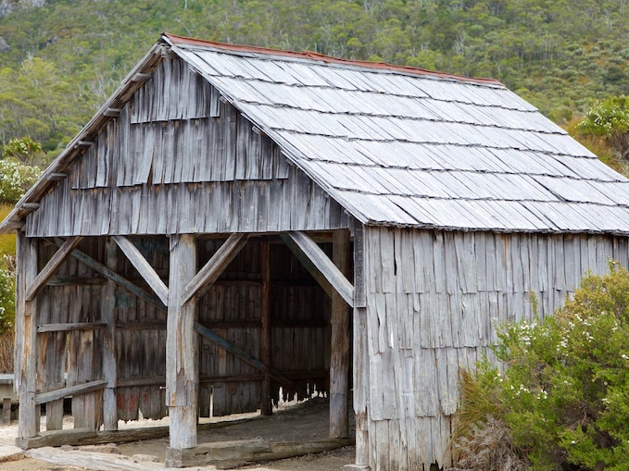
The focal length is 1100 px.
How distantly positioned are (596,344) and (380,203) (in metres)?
2.55

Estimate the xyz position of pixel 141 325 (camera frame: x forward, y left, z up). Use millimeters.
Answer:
(15421, 2427, -1259)

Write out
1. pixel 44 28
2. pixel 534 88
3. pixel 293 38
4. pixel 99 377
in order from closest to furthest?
pixel 99 377 → pixel 534 88 → pixel 293 38 → pixel 44 28

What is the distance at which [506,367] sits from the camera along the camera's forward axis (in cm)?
1217

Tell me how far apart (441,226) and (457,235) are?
0.51 metres

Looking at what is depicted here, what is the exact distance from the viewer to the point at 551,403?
10.6 meters

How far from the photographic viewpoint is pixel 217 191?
1254cm

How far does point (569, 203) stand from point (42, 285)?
6.84 metres

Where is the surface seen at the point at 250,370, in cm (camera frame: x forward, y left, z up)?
(1657, 96, -204)

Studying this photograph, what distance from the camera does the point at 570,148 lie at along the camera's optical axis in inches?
625

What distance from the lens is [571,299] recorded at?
38.6 feet

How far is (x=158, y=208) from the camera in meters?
13.1

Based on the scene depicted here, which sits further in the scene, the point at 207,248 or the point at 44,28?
the point at 44,28

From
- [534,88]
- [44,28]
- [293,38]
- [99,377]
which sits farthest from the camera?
[44,28]

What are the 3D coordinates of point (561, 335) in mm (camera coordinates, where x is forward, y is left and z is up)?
(10841, -2428, -983)

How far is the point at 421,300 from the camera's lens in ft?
37.9

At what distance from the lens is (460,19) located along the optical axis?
51.5 m

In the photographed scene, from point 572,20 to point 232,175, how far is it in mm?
40283

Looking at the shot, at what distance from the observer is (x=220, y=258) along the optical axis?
12427mm

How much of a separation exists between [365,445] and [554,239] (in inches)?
141

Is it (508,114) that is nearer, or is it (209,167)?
(209,167)

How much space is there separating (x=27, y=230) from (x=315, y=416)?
5045 mm

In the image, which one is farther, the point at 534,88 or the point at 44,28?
the point at 44,28
